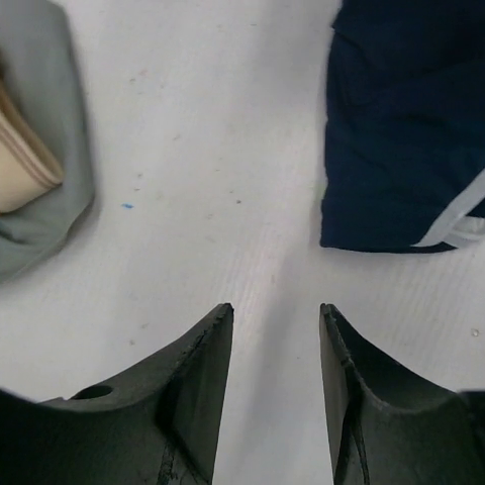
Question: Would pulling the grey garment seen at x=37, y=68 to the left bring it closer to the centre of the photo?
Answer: no

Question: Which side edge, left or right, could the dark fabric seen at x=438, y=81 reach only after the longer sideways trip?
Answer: left

